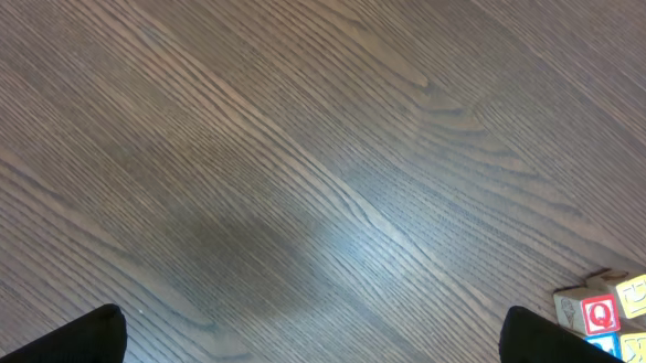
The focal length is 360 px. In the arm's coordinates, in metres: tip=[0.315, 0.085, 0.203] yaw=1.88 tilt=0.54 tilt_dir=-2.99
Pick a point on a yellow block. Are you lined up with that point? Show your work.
Yellow block: at (639, 354)
Where the gripper would land: (284, 258)
Offset right in the picture ≈ 0.294 m
Offset up in the picture ≈ -0.076 m
Picture right, in the arm's axes = (cos(yaw), sin(yaw)) = (cos(1.88), sin(1.88)) = (-0.304, 0.953)
Picture up, in the arm's axes = (-sin(yaw), cos(yaw)) = (-0.953, -0.304)
Move = offset right * picture right + offset up * picture up = 0.294 * (-0.304, 0.953) + (-0.076) * (-0.953, -0.304) = (-0.017, 0.303) m
New position = tip + move = (0.315, 0.085) + (-0.017, 0.303) = (0.298, 0.388) m
Length of the move = sqrt((-0.017)^2 + 0.303^2) = 0.303 m
Lined up (within 0.02 m)? 0.303 >= 0.02, so no
